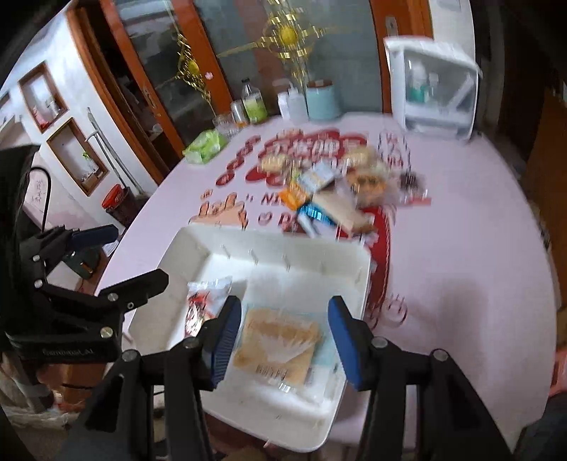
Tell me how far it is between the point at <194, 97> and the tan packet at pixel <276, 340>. 41.6 in
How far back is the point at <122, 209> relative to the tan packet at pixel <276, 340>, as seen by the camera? 36.4 in
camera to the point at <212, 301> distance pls 11.9 in
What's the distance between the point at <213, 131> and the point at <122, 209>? 40.5 in
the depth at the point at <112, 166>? 45.5 in
